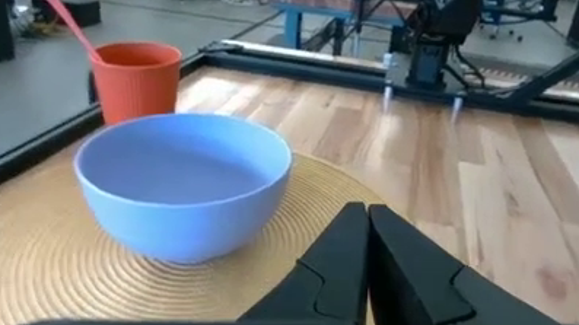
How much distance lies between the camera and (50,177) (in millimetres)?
458

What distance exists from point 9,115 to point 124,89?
2657mm

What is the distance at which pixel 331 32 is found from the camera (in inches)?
90.57

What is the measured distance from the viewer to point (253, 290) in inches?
13.13

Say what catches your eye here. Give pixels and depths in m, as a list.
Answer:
- purple bowl (184, 178): 0.409 m

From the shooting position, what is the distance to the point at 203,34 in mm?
3823

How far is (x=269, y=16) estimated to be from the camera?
14.804 feet

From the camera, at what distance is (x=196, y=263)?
35.7 cm

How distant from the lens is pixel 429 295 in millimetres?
65

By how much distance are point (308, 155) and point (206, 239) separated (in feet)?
0.80

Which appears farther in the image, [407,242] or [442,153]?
[442,153]

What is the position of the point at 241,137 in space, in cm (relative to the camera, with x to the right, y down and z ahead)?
(-3.9, -2.1, 40.2)

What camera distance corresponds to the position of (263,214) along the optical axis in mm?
326

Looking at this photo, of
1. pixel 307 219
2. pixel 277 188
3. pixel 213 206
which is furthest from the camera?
pixel 307 219

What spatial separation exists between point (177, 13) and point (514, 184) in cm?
442.6

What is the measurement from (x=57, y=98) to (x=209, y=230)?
3.02m

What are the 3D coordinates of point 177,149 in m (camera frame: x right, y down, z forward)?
(-0.094, -0.011, 0.411)

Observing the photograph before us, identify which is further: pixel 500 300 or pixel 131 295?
pixel 131 295
